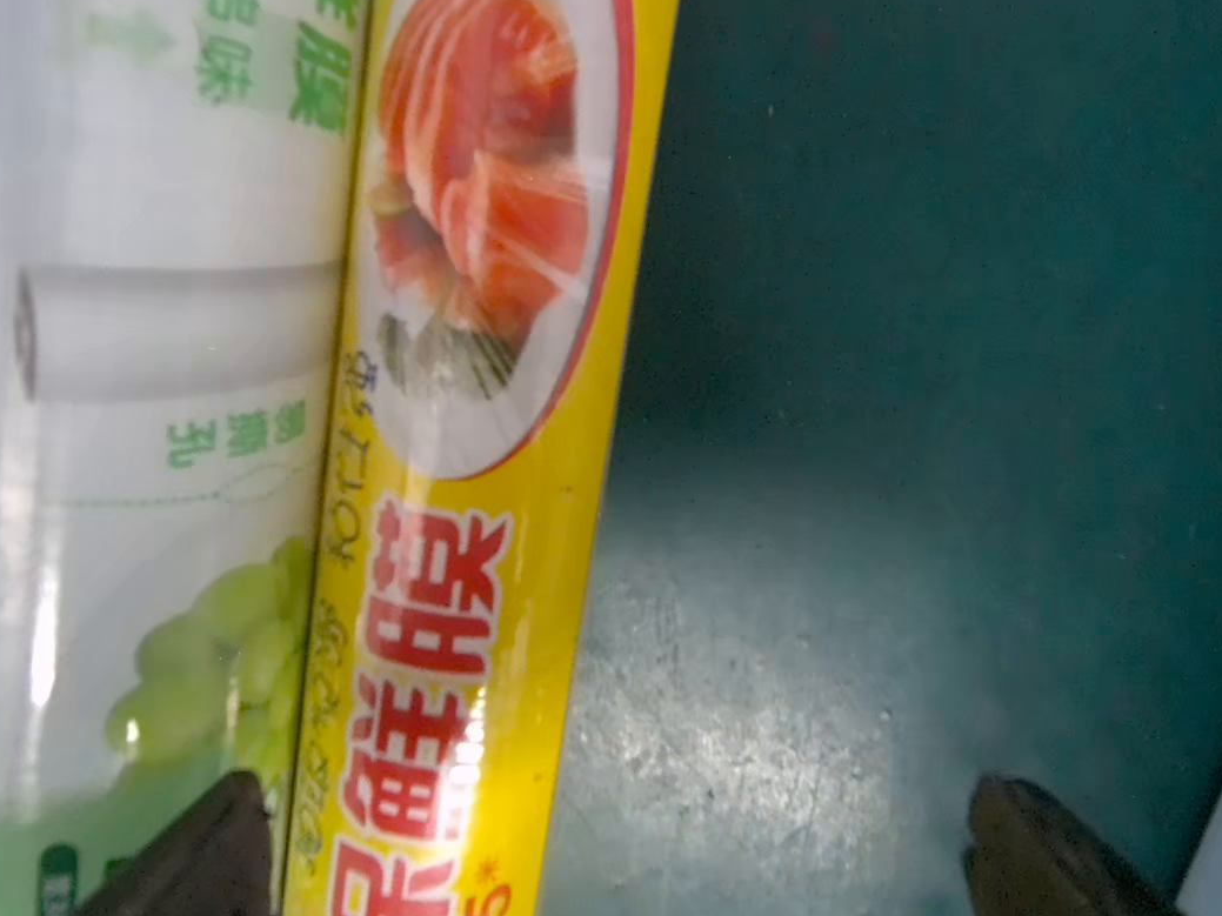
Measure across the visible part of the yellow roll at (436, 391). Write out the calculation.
True size ≈ 3.5 cm
Opposite edges: (338, 378), (614, 415)
Apparent size = √((614 − 338)² + (415 − 378)²) = 278 px
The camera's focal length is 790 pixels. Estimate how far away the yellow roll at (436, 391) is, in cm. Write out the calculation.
Depth = focal length × true size ÷ apparent size = 790 × 3.5 ÷ 278 = 9.9 cm
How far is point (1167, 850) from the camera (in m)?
0.156
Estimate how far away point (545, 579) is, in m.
0.101
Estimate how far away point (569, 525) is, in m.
0.102
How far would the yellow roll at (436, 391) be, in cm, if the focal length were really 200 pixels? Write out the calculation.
Depth = focal length × true size ÷ apparent size = 200 × 3.5 ÷ 278 = 2.5 cm
